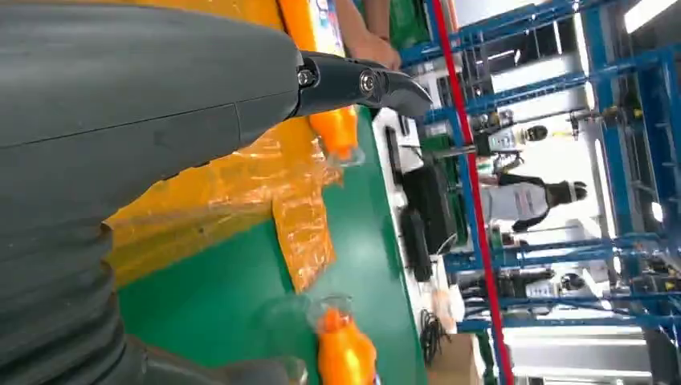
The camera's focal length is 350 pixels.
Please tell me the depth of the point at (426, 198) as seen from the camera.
Along the camera's viewing axis, the point at (426, 198) is 89.9 cm out.

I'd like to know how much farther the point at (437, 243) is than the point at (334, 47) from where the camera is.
Relative to the camera, the point at (437, 243) is deeper than the point at (334, 47) by 40.2 cm.

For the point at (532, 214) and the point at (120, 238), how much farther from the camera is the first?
Compared with the point at (120, 238), the point at (532, 214) is farther from the lens by 185.7 cm.

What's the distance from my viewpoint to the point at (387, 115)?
From the lens, the point at (387, 115) is about 92.9 cm away.

